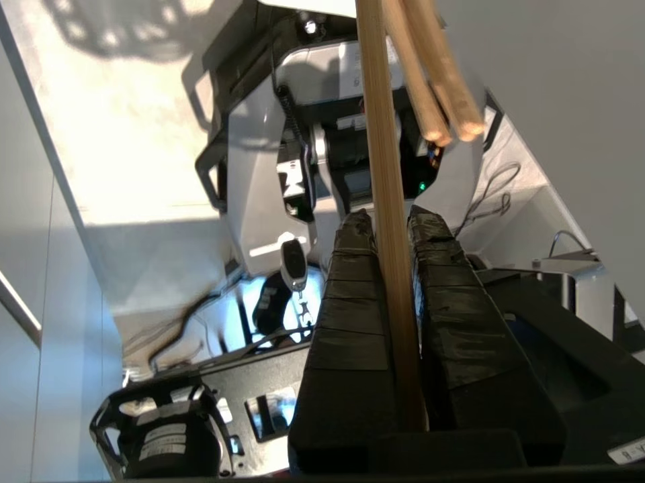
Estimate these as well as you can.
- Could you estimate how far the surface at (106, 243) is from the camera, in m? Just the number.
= 1.14
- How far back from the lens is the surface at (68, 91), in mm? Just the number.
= 822
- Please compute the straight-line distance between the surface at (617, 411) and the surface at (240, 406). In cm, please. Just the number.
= 34
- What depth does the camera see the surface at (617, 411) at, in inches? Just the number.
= 11
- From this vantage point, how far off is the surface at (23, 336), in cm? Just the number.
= 59
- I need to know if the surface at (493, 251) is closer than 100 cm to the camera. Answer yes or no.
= no
